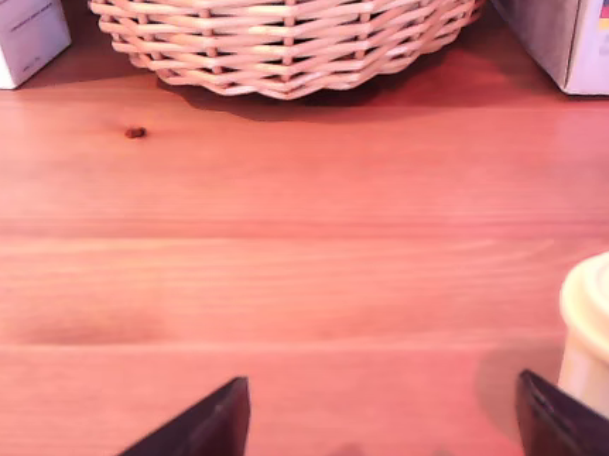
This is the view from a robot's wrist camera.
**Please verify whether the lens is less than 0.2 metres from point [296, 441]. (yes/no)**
yes

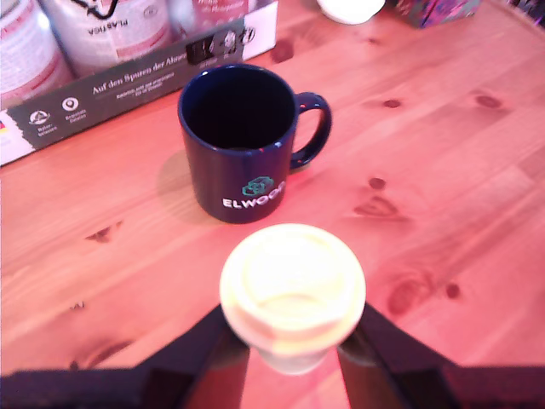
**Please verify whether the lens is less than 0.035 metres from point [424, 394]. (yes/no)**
no

